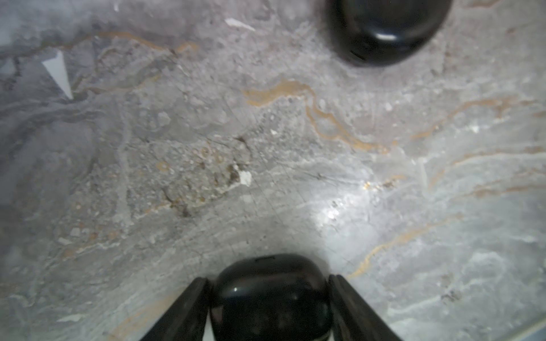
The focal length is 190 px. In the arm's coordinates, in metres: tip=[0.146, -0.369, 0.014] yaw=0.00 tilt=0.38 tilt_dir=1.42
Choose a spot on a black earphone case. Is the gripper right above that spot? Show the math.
Black earphone case: at (270, 295)
Where the gripper would land: (268, 282)
Offset right in the image ≈ 0.000 m
Offset up in the image ≈ 0.005 m (as if seen from straight overhead; perspective puts the point's pixel below the landing spot)
Image right, in the arm's axes = (cos(yaw), sin(yaw)) = (cos(0.00), sin(0.00)) = (1.000, 0.000)
Image up, in the arm's axes = (-sin(yaw), cos(yaw)) = (0.000, 1.000)
Move = offset right × image right + offset up × image up = 0.000 × (1.000, 0.000) + 0.005 × (0.000, 1.000) = (0.000, 0.005) m
Target = tip + move = (0.146, -0.369) + (0.000, 0.005) = (0.146, -0.364) m
Distance to move = √(0.000² + 0.005²) = 0.005 m
Lined up (within 0.02 m)? 0.005 < 0.02, so yes
